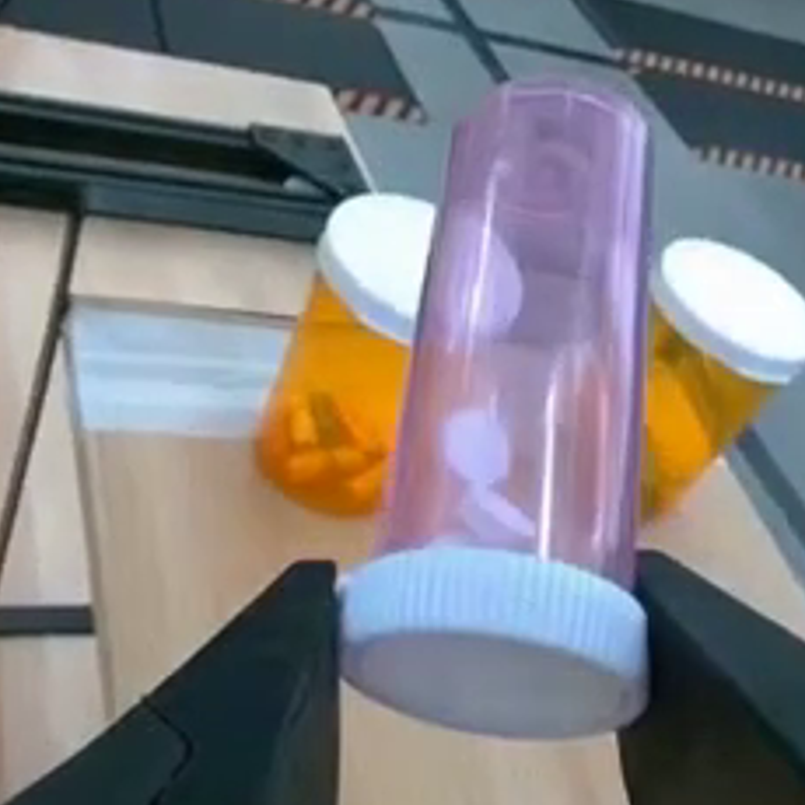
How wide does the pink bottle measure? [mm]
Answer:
22
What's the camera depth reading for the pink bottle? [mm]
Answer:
87
